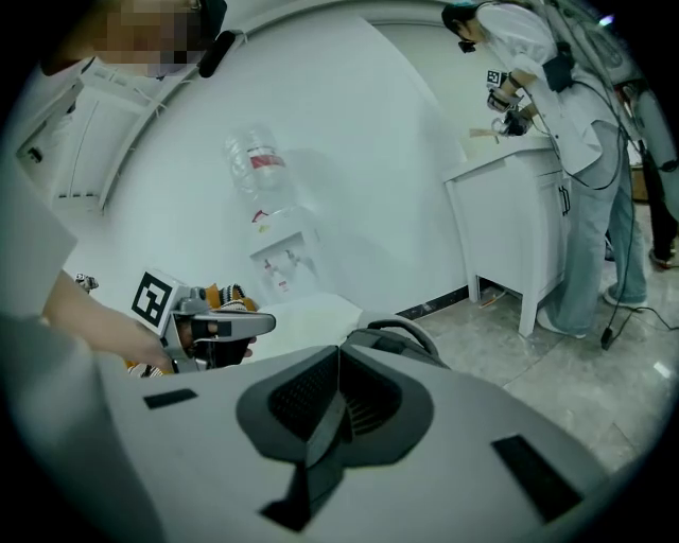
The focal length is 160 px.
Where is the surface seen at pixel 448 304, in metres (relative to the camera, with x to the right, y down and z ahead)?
(0.749, 0.269, 0.962)

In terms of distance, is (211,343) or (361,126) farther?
(361,126)

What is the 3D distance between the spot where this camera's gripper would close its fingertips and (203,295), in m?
0.230

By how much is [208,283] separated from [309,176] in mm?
1101

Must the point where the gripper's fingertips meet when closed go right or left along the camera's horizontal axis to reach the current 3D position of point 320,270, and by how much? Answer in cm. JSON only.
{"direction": "left", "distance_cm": 6.6}

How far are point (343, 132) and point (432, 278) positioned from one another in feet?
3.349

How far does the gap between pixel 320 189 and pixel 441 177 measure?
2.301 ft

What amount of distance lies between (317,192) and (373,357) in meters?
0.899

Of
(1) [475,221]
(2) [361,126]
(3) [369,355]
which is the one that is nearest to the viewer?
(3) [369,355]

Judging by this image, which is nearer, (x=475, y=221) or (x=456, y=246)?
(x=475, y=221)

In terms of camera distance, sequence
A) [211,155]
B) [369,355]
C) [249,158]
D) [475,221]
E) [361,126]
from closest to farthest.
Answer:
[369,355] < [249,158] < [475,221] < [361,126] < [211,155]

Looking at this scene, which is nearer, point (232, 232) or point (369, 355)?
point (369, 355)

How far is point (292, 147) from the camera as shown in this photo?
0.785 m

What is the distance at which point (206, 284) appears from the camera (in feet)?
3.448

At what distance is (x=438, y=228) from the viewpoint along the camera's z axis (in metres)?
0.839

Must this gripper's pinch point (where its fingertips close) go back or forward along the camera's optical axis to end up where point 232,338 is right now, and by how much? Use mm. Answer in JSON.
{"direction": "forward", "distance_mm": 67}

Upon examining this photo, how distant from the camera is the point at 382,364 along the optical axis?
3.02 inches

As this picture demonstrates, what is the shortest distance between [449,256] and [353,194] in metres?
0.687

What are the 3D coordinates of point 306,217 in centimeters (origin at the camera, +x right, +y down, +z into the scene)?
(-12.9, -18.5, 59.0)

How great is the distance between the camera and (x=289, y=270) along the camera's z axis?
631 millimetres

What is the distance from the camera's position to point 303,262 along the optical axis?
2.023ft

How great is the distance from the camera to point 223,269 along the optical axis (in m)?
1.004

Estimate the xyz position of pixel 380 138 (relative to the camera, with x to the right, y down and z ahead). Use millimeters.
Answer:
(228, -719, 742)

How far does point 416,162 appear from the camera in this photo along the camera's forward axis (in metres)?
0.759

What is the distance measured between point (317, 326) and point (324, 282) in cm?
19.1

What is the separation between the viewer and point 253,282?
1005 mm

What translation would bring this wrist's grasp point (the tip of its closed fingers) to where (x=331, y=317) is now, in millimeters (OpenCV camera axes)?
(-18, 106, 369)
